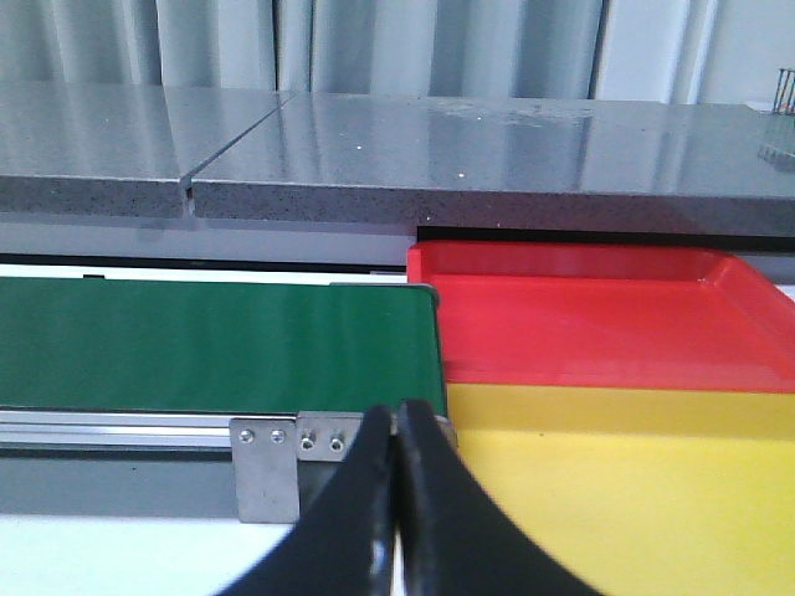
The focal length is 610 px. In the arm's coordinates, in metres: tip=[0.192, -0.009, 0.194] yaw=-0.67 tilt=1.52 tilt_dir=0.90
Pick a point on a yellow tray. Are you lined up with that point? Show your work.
Yellow tray: at (621, 497)
Spot straight below the gripper: below the picture
Error right in the picture ≈ 0.123 m
Error up in the picture ≈ 0.181 m
Picture right, in the arm's axes = (cos(yaw), sin(yaw)) = (cos(-0.67), sin(-0.67)) = (0.784, -0.621)
Picture up, in the arm's axes = (-sin(yaw), cos(yaw)) = (0.621, 0.784)
Move = error right × picture right + error up × picture up = 0.123 × (0.784, -0.621) + 0.181 × (0.621, 0.784) = (0.209, 0.066) m
New position = tip + move = (0.192, -0.009) + (0.209, 0.066) = (0.401, 0.057) m
Length of the move = √(0.209² + 0.066²) = 0.219 m
Lined up (within 0.02 m)? 0.219 ≥ 0.02, so no
